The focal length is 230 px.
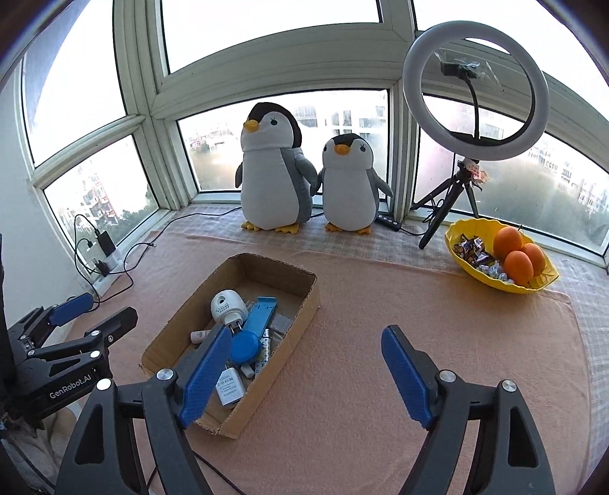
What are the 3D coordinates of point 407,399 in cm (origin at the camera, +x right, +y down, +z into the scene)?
(4.0, 5.3, 7.5)

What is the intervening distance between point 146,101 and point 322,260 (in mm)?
727

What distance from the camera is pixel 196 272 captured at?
47.7 cm

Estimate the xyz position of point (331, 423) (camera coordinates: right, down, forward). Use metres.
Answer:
(0.032, 0.196, 0.241)

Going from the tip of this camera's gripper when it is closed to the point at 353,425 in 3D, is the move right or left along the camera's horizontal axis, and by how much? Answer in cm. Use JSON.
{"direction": "right", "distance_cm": 5.8}

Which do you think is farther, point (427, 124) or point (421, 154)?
point (421, 154)

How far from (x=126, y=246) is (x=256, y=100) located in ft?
1.877

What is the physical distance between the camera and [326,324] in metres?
0.354

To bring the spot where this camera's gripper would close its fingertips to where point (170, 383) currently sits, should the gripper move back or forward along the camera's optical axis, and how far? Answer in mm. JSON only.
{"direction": "back", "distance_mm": 63}

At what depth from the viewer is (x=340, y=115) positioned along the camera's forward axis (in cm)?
45.6

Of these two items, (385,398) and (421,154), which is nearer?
(385,398)

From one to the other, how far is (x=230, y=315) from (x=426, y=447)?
1.030ft

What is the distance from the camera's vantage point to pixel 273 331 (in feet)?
1.133

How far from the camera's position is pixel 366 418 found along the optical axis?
240 millimetres

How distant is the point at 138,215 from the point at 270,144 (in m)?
0.543

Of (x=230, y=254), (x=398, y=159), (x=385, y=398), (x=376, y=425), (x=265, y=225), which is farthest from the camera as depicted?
(x=265, y=225)

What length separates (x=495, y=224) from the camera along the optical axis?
0.414 m

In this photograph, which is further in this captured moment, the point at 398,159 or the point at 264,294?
the point at 398,159

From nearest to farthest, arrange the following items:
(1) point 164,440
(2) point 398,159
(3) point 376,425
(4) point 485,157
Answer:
(1) point 164,440, (3) point 376,425, (4) point 485,157, (2) point 398,159

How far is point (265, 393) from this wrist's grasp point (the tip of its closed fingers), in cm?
20.1

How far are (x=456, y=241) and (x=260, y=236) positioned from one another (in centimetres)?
44.2

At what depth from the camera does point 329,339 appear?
0.334 m

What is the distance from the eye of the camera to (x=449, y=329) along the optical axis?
31.2 cm

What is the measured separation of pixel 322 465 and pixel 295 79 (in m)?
0.646

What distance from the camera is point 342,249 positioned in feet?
1.579

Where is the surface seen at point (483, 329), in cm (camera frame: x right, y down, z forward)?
(29.2, 10.7, 29.5)

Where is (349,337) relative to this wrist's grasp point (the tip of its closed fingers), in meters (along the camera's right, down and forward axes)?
(0.064, 0.071, 0.202)
